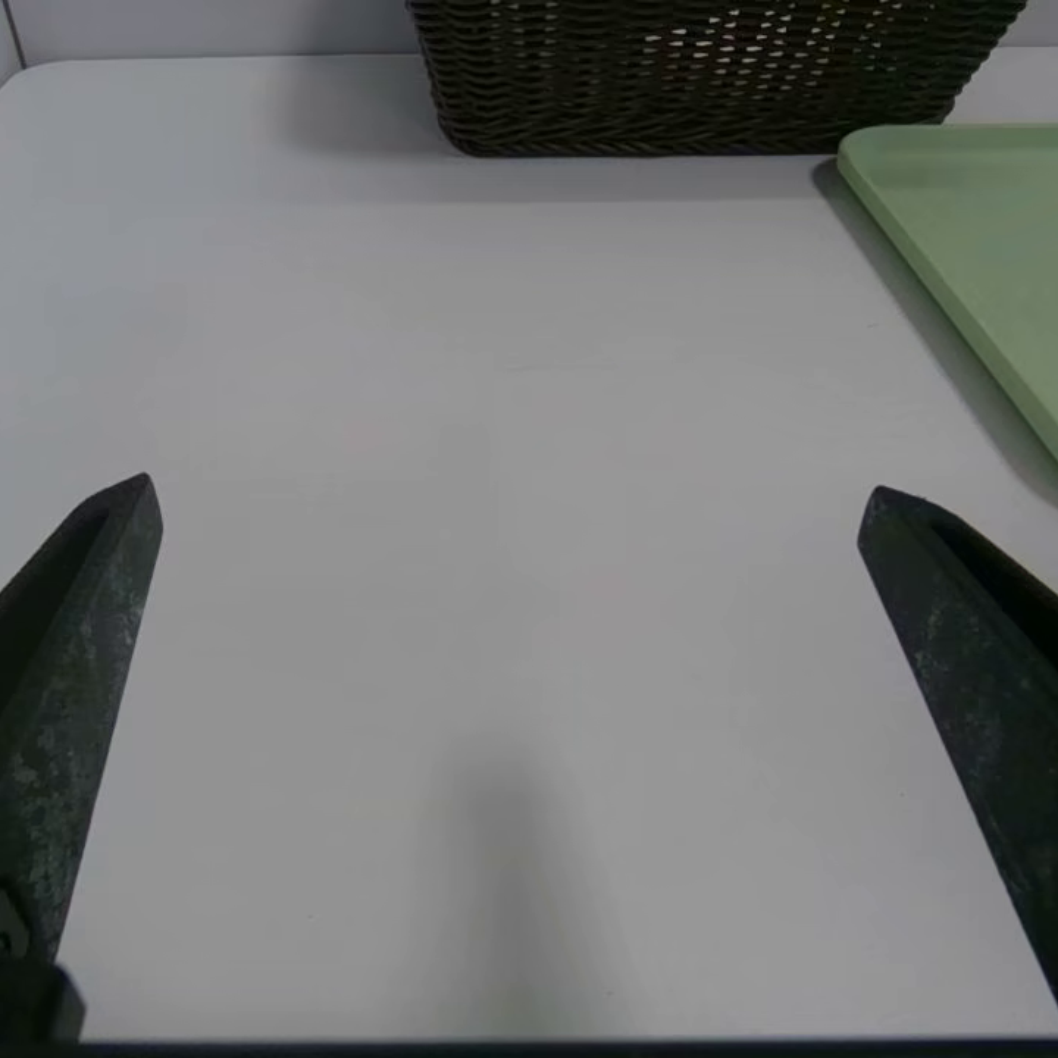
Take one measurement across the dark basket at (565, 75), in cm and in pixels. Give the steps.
Real size ≈ 24.1 cm
Opposite edges: (429, 77), (969, 77)
Size in pixels = 969 − 429 = 540 px
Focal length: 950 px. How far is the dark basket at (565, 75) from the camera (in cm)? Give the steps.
Depth = focal length × real size / size in pixels = 950 × 24.1 / 540 = 42.4 cm
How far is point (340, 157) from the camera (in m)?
0.453
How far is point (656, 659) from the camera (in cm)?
22.5
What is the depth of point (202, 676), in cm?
22.4
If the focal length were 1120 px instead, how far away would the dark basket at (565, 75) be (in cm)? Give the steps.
Depth = focal length × real size / size in pixels = 1120 × 24.1 / 540 = 50.0 cm
